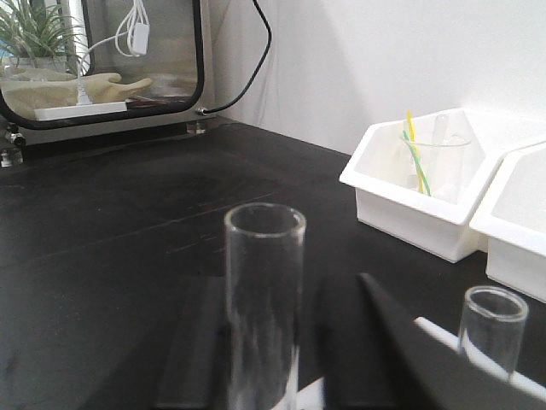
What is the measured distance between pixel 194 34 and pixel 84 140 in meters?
0.314

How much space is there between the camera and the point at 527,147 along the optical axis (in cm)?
40.5

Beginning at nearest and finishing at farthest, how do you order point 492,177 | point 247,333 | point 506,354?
point 247,333 → point 506,354 → point 492,177

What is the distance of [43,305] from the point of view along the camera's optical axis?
0.364m

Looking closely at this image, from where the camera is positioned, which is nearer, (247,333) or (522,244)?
(247,333)

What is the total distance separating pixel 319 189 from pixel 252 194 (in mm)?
100

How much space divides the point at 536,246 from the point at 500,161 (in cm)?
8.8

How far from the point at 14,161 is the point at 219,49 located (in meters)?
0.555

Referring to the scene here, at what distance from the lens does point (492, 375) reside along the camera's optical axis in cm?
6.8

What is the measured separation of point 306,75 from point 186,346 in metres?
0.819

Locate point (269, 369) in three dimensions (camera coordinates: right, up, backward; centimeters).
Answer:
(-0.1, -4.5, -10.8)

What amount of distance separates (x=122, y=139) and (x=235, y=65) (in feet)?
1.106

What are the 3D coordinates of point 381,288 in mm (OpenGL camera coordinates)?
(97, -86, -378)

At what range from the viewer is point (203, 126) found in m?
0.982

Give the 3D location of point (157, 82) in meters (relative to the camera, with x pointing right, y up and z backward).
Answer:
(-0.242, 0.229, -0.886)

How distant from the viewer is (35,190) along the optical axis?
62.8cm

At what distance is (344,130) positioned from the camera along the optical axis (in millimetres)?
799

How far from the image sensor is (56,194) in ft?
2.012

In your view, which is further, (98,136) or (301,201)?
(98,136)

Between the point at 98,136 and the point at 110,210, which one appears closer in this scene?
the point at 110,210

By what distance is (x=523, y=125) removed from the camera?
21.08 inches

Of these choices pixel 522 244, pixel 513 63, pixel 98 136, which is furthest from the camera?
pixel 98 136

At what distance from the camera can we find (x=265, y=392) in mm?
110
